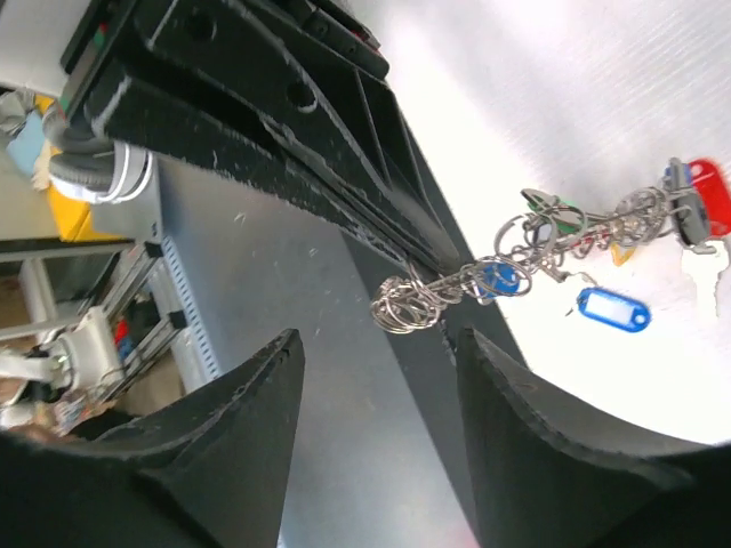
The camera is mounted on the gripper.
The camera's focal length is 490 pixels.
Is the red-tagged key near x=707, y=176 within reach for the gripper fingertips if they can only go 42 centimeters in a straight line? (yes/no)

Yes

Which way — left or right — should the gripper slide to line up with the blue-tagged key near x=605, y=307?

Right

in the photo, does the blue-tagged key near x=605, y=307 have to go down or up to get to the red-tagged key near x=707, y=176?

Up

